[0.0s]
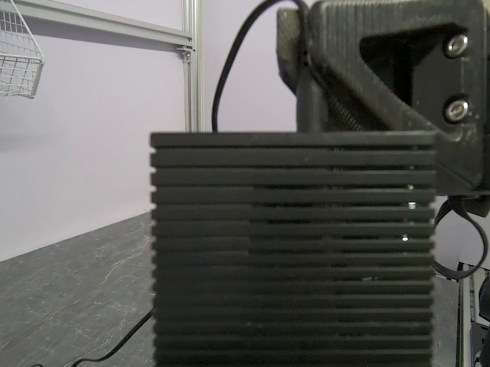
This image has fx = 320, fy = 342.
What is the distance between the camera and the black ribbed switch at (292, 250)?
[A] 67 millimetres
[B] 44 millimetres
[A]
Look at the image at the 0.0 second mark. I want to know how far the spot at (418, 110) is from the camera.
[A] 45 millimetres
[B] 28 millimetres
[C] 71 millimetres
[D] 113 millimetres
[D]
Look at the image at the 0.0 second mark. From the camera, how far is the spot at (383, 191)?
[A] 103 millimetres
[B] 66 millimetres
[B]
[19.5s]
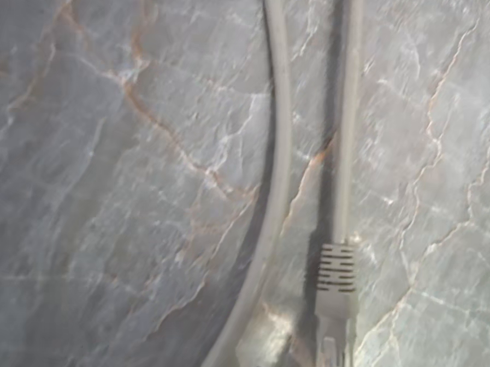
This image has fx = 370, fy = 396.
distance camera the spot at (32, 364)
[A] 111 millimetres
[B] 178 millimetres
[A]
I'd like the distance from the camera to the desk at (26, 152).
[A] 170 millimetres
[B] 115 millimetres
[B]
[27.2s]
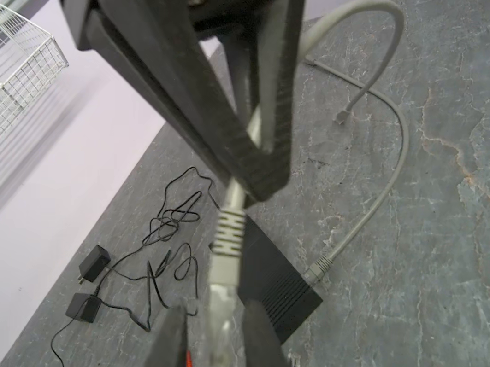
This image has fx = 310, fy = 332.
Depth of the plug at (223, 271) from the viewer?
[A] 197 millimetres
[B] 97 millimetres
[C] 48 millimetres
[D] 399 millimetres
[B]
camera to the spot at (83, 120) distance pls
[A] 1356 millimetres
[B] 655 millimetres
[B]
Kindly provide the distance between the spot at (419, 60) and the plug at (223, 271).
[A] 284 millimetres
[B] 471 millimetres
[B]
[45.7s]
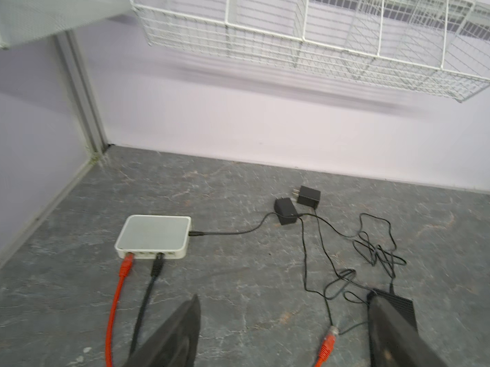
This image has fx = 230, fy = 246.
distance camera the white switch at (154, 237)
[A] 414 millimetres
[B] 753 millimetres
[A]
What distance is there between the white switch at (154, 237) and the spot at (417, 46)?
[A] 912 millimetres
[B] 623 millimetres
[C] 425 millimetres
[B]
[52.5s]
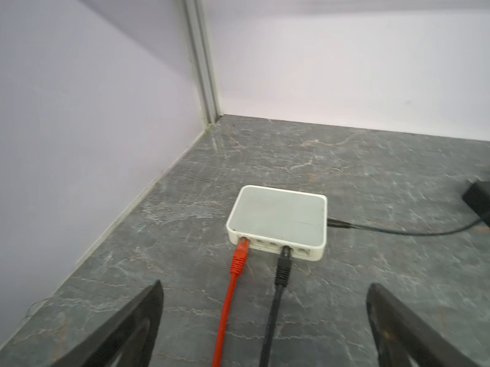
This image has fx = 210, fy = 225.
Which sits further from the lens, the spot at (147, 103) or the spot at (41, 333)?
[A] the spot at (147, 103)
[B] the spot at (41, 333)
[A]
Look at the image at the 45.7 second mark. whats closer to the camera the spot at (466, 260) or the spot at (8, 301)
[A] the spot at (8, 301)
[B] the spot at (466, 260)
[A]
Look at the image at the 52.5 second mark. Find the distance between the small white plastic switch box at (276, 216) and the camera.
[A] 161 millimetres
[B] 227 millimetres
[B]
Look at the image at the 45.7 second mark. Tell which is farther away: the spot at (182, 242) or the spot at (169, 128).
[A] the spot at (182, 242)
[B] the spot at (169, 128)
[B]
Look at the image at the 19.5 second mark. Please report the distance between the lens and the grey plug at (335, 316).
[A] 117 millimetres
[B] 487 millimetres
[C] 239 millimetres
[A]
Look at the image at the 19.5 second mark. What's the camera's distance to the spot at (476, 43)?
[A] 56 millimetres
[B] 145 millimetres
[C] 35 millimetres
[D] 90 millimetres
[B]
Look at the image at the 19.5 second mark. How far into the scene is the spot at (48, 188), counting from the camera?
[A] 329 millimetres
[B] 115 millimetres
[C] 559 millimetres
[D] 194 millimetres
[B]
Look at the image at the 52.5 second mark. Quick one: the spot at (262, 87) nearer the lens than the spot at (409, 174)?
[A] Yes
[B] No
[B]
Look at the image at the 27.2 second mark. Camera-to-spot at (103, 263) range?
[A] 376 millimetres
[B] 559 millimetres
[B]
